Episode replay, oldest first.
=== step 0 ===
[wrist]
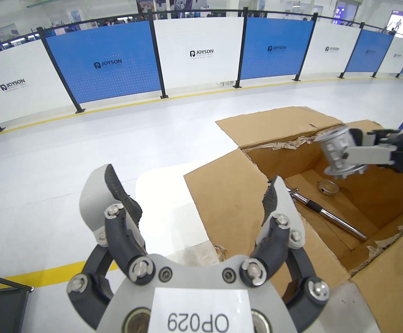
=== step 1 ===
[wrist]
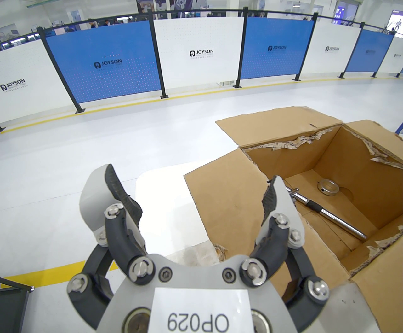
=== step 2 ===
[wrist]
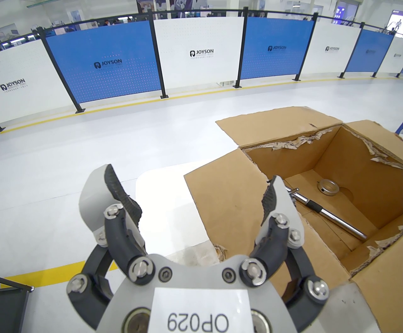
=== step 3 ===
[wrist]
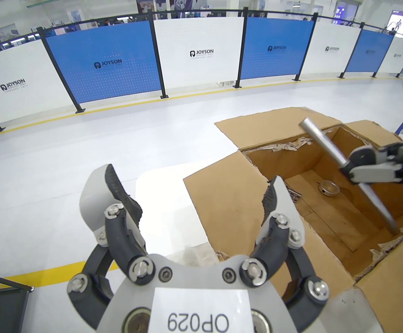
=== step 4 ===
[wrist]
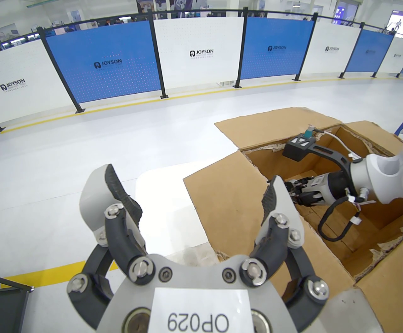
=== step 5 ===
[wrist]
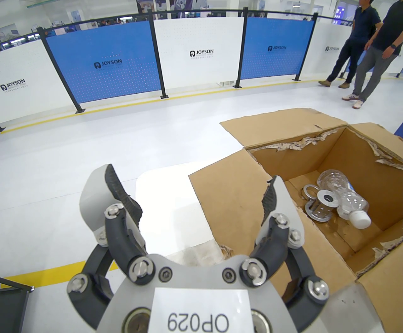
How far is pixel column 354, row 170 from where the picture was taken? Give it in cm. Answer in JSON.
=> {"value_cm": 35}
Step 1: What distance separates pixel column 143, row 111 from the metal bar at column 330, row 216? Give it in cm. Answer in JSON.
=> {"value_cm": 246}
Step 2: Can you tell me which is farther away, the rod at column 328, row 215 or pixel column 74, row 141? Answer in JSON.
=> {"value": "pixel column 74, row 141"}
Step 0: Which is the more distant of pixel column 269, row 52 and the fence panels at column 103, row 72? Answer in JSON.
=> {"value": "pixel column 269, row 52"}
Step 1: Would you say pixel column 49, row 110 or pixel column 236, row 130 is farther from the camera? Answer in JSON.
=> {"value": "pixel column 49, row 110"}
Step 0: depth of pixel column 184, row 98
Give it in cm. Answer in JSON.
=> {"value_cm": 259}
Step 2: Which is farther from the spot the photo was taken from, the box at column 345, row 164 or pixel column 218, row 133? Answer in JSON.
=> {"value": "pixel column 218, row 133"}
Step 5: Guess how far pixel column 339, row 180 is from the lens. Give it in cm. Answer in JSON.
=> {"value_cm": 34}
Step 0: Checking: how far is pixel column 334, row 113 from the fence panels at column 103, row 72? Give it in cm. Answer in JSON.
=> {"value_cm": 353}
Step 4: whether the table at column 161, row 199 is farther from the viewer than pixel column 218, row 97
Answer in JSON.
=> {"value": false}
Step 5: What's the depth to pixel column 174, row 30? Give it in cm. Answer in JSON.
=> {"value_cm": 213}
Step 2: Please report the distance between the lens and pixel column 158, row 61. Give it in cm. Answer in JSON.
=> {"value_cm": 229}
